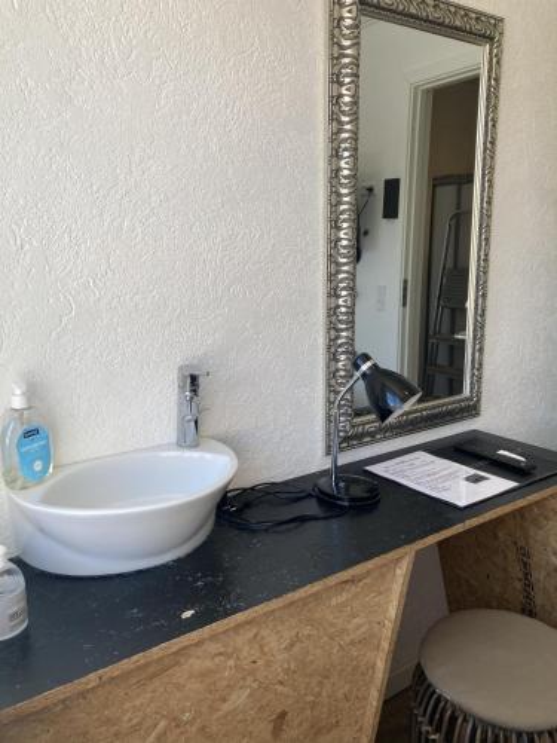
Q: Does the chrome faucet appear deeper in the image than the black remote control?
A: no
Q: Roughly how far is the chrome faucet at [189, 406] from the white vessel sink at [122, 510] in the actual scene, in centimeters? No need to be exact.
A: 29 centimeters
Q: Give the depth of the white vessel sink relative to the camera. Measure in centimeters. No need to be exact.
A: 131 centimeters
Q: what's the real distance the black remote control at [496, 455] to the white paper card at [441, 479]
Measure in centimeters. No need to be exact.
A: 17 centimeters
Q: Depth estimate for the white paper card, please. Measure in centimeters. No need to be exact.
A: 175 centimeters
Q: how far away is the spot at [207, 5] from the camera in this shot
Measure in centimeters. No need to be exact.
A: 150 centimeters
Q: Relative to the camera, is the spot at [195, 638] nearer than the spot at [210, 150]?
A: yes
